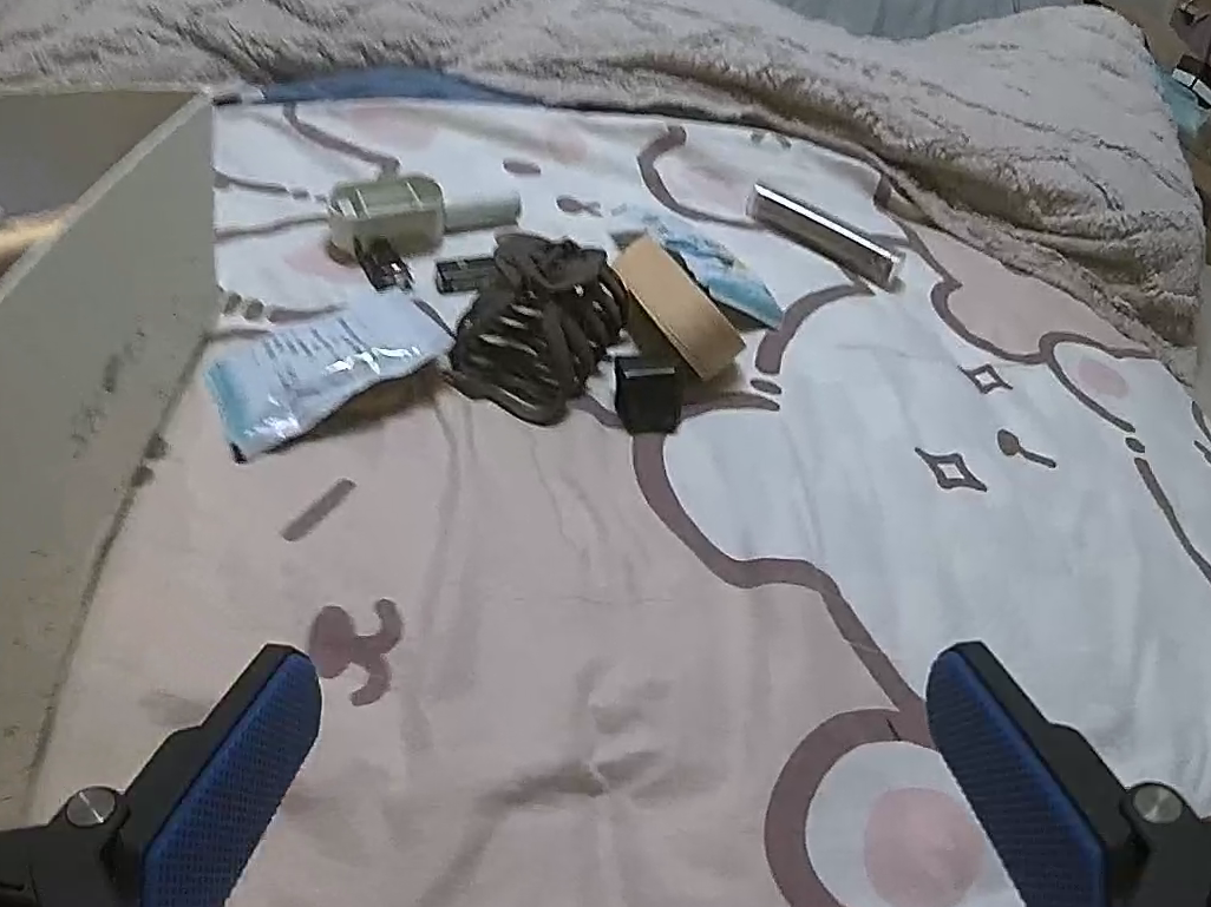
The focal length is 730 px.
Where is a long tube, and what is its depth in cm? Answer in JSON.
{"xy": [824, 231], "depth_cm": 43.1}
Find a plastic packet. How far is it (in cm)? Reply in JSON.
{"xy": [320, 373], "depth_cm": 26.7}
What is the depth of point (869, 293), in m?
0.413
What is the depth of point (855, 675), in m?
0.219
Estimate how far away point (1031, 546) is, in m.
0.273
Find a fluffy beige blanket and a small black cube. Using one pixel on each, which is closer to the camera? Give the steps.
Fluffy beige blanket: at (745, 72), depth ≈ 50.4 cm
Small black cube: at (647, 390), depth ≈ 28.8 cm
Compare the depths: 28.8 < 50.4
Answer: small black cube
